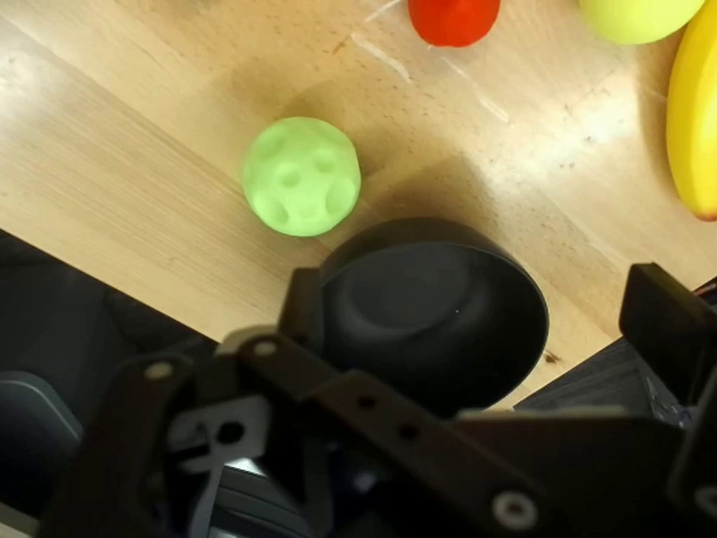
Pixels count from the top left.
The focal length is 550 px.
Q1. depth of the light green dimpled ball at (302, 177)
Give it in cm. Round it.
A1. 28

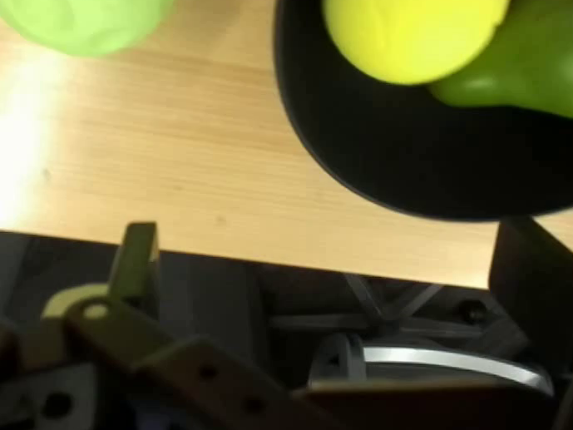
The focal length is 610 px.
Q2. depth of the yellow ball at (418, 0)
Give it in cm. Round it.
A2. 18

